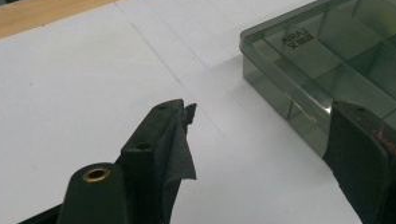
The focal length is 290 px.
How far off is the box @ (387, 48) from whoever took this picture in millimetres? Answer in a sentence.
The depth at the box @ (387, 48) is 221 mm.

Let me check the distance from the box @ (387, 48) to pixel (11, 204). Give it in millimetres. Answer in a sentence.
From the box @ (387, 48) to pixel (11, 204) it is 300 mm.

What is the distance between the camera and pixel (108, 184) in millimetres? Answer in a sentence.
In camera coordinates, pixel (108, 184) has a depth of 68 mm.

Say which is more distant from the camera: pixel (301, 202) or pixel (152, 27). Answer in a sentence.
Between pixel (152, 27) and pixel (301, 202), the one that lies farther from the camera is pixel (152, 27).

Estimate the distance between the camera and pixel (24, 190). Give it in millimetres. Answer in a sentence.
The range from the camera to pixel (24, 190) is 214 mm.

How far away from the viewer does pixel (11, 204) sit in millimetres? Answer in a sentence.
The camera sees pixel (11, 204) at a depth of 208 mm.

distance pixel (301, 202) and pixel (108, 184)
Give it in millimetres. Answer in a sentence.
Measured point to point, pixel (301, 202) and pixel (108, 184) are 159 mm apart.

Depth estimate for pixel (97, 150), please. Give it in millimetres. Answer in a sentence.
The distance between the lens and pixel (97, 150) is 228 mm.

